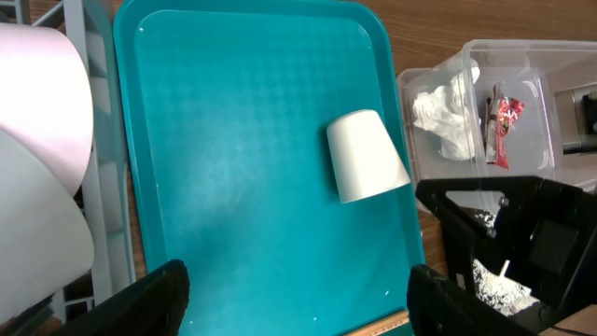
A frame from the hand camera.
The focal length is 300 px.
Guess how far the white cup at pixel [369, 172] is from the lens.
303 millimeters
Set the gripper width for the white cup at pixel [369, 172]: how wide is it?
64 millimeters
